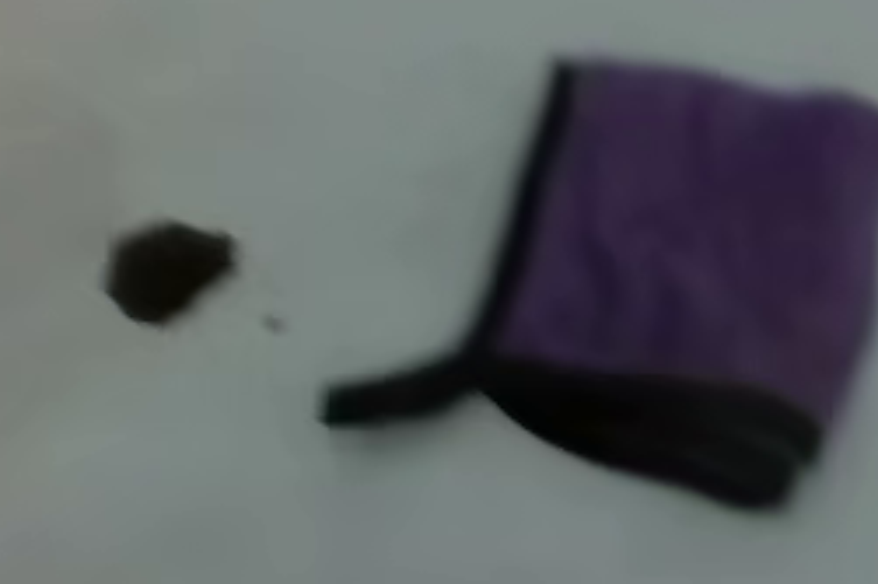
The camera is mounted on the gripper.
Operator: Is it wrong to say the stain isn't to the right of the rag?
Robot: no
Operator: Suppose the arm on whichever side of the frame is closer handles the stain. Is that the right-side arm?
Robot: no
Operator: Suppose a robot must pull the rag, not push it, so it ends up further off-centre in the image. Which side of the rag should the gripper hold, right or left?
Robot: right
